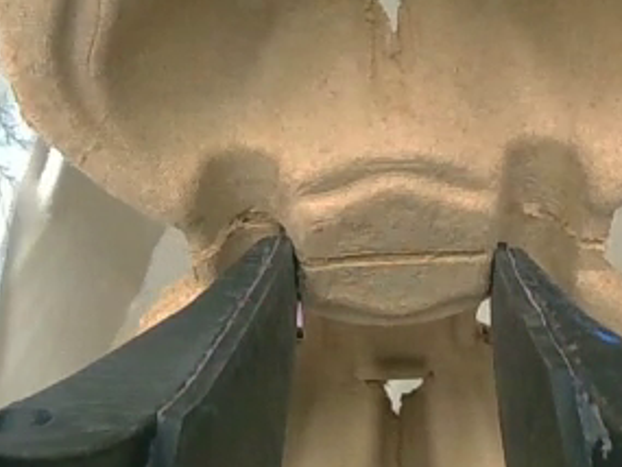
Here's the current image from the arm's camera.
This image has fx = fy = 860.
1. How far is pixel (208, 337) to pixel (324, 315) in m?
0.049
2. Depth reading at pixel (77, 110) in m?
0.126
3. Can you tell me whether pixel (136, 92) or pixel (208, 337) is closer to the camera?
pixel (208, 337)
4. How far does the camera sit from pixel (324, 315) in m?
0.149
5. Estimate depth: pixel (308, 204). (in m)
0.135
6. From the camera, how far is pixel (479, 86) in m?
0.137
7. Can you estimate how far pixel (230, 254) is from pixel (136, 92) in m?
0.031
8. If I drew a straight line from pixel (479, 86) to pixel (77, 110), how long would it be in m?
0.062
